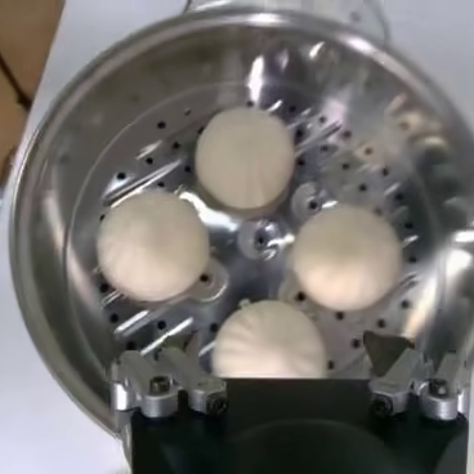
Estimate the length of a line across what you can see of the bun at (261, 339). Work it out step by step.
True span ~ 6.9 cm
Endpoints: (215, 339), (322, 339)
Span in pixels = 322 - 215 = 107 px
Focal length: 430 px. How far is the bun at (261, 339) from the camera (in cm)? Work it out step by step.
Distance = focal length * true span / span in pixels = 430 * 6.9 / 107 = 27.7 cm
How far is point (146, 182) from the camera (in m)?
0.329
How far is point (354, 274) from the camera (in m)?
0.284
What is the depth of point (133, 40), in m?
0.283
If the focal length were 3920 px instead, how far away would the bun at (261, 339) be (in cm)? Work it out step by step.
Distance = focal length * true span / span in pixels = 3920 * 6.9 / 107 = 252.8 cm
